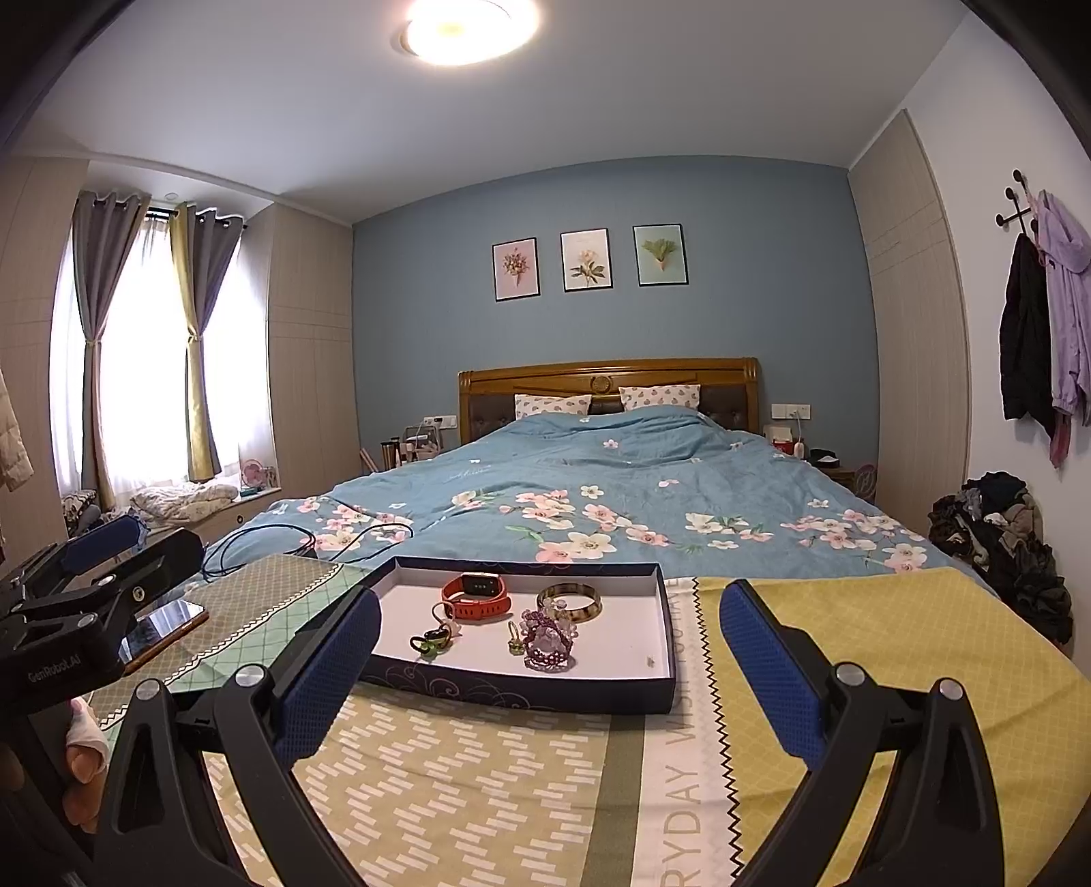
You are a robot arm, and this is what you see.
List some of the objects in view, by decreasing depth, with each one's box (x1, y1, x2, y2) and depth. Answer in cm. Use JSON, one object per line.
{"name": "framed flower picture", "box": [493, 238, 540, 302], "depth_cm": 245.2}
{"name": "white patterned pillow", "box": [515, 394, 592, 420], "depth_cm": 240.1}
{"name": "framed flower picture", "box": [561, 229, 612, 291], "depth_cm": 232.0}
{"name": "framed flower picture", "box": [633, 224, 688, 286], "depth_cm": 219.8}
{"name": "white patterned pillow", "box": [618, 384, 700, 411], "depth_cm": 211.2}
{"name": "blue floral bedspread", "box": [223, 407, 953, 578], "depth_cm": 114.1}
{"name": "red smart watch", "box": [441, 572, 511, 622], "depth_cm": 42.3}
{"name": "brown bracelet", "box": [537, 582, 603, 623], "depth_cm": 37.4}
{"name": "purple beaded hair tie", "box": [520, 600, 578, 672], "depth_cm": 33.5}
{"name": "dark blue shallow box", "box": [361, 557, 676, 714], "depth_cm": 30.9}

